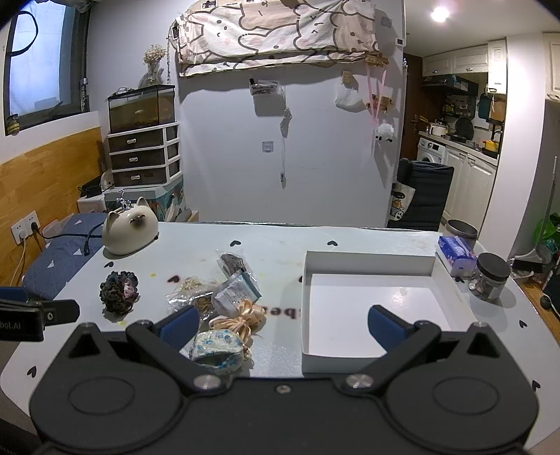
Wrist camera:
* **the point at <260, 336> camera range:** 0.4 m.
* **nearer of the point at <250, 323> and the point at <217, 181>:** The point at <250, 323>.
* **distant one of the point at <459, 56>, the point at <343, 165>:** The point at <459, 56>.
